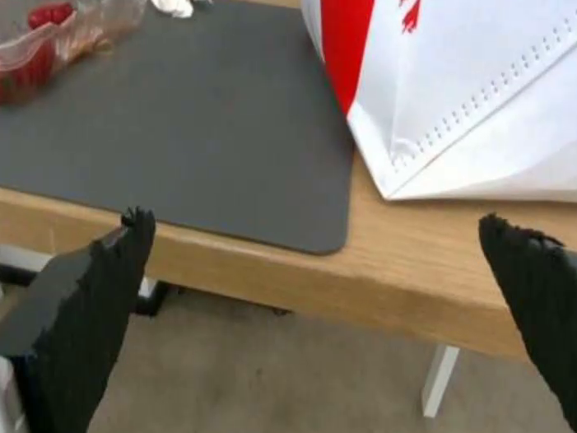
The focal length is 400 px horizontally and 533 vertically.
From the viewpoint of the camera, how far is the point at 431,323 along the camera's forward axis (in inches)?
7.25

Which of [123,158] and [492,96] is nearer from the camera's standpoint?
[492,96]

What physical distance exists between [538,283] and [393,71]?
12.5cm

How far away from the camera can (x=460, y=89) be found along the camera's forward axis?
20.3cm

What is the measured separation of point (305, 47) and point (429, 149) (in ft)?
0.74

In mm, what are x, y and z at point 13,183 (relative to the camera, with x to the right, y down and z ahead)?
(-150, -14, 216)

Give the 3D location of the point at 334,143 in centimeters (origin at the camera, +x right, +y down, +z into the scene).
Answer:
(3.1, -3.7, 27.1)

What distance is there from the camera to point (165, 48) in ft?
1.22

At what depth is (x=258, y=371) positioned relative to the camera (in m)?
1.07

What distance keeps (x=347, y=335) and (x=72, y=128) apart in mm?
1032

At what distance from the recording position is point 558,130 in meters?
0.21

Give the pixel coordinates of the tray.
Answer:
(15, 36)

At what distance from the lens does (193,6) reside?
47.0 centimetres

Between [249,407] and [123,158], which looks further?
[249,407]

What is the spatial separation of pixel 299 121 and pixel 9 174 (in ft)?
0.59

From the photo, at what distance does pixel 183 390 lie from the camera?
3.308ft

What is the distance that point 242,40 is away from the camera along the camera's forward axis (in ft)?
1.33

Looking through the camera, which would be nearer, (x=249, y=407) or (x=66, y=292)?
(x=66, y=292)
